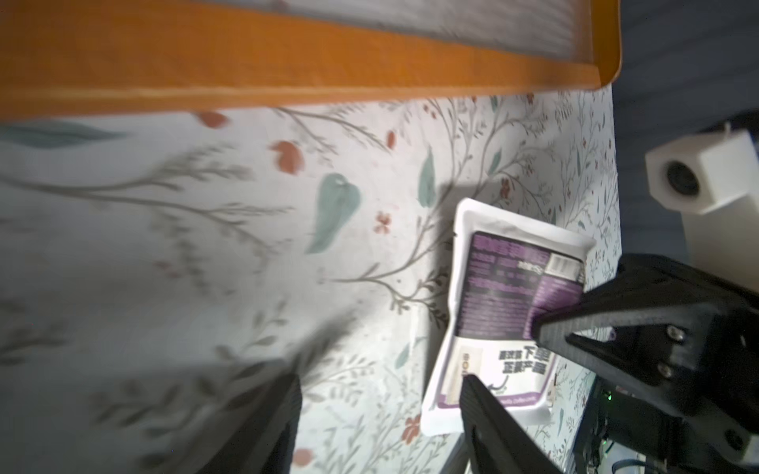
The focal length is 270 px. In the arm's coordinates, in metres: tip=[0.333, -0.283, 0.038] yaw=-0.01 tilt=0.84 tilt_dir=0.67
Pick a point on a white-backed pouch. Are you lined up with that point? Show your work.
White-backed pouch: pixel (518, 273)
Spot straight below the gripper: (344, 365)
Gap right in the image ≈ 0.098 m
Gap up in the image ≈ 0.031 m
Image right, in the arm's axes = (cos(yaw), sin(yaw)) = (cos(-0.01), sin(-0.01)) = (1.000, -0.010)
Image up, in the arm's axes = (-sin(yaw), cos(yaw)) = (0.010, 1.000)
Move = gap right × image right + gap up × image up = 0.098 × (1.000, -0.010) + 0.031 × (0.010, 1.000) = (0.098, 0.030) m
Target = tip + move = (0.333, -0.283) + (0.098, 0.030) = (0.431, -0.253) m
Length of the move = √(0.098² + 0.030²) = 0.102 m
Lined up (within 0.02 m)? 0.102 ≥ 0.02, so no
